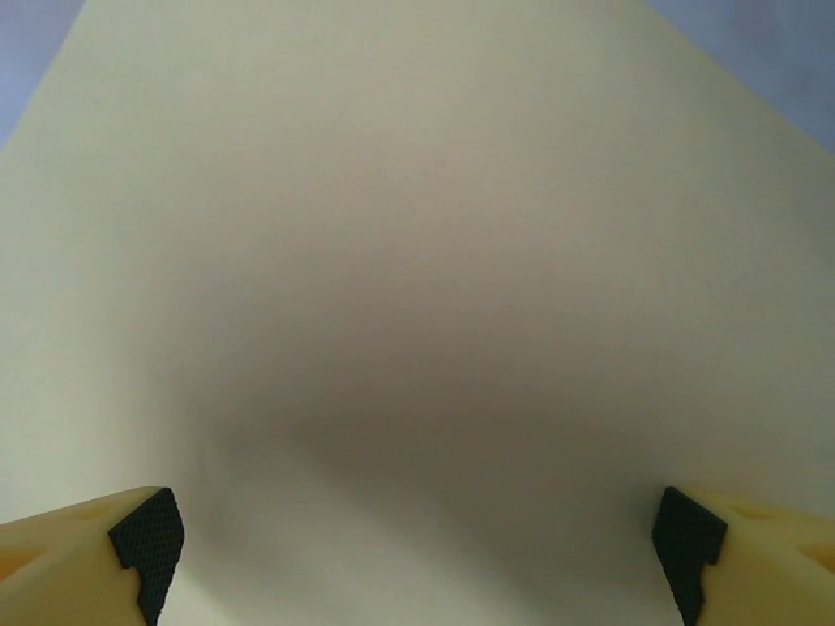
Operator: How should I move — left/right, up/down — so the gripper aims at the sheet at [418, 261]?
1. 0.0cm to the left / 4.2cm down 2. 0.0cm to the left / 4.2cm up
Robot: 2. 0.0cm to the left / 4.2cm up
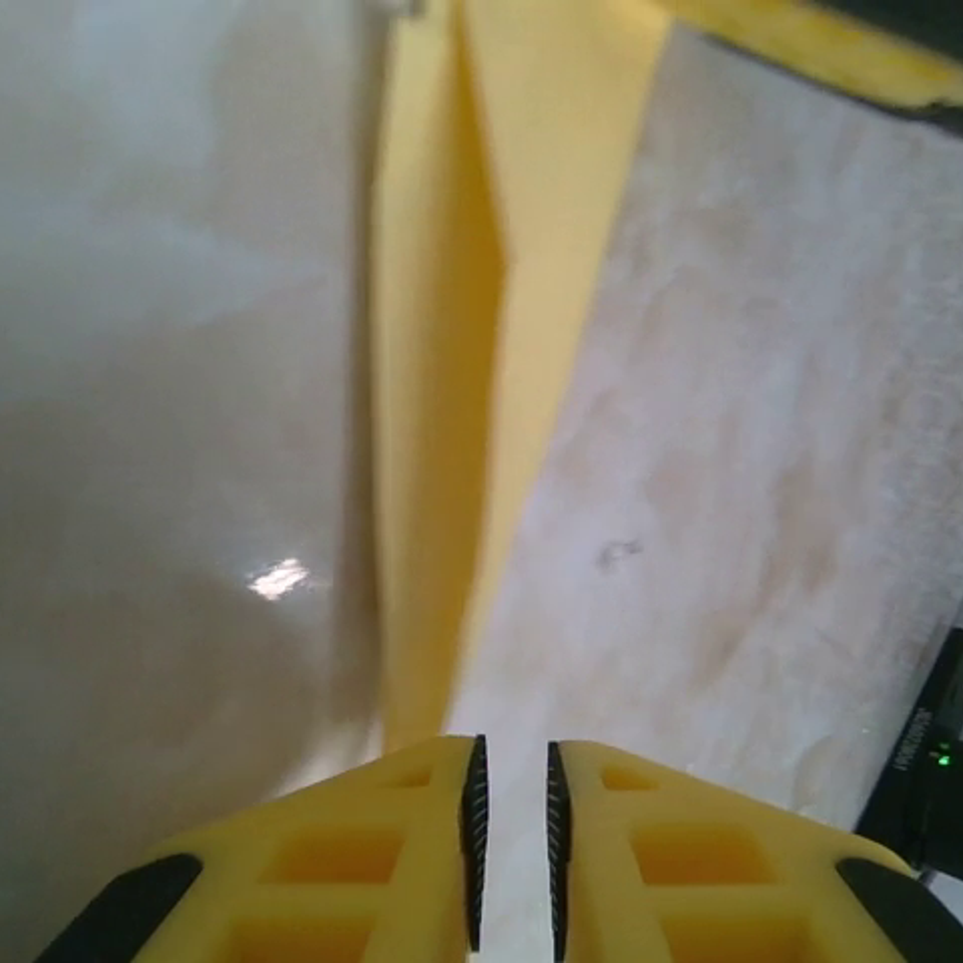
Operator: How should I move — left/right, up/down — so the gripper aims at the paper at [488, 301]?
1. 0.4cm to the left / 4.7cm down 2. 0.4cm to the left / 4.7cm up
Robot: 2. 0.4cm to the left / 4.7cm up
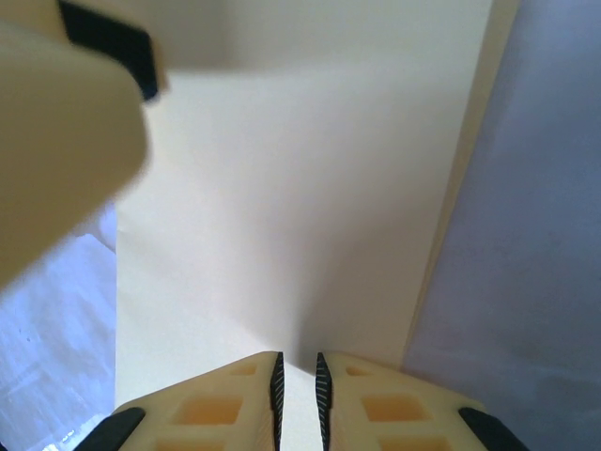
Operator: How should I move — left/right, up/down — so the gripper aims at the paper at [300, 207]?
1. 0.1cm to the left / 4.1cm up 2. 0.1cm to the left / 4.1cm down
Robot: 1. 0.1cm to the left / 4.1cm up
